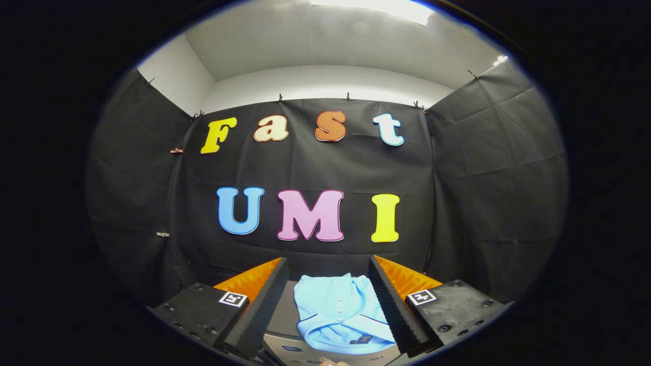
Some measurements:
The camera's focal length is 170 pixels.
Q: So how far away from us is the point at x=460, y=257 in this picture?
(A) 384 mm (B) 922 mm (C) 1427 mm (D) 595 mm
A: D
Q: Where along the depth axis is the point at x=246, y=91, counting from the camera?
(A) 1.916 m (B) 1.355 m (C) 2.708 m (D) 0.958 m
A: B
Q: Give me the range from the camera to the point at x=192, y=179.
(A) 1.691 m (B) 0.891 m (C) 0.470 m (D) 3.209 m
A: B
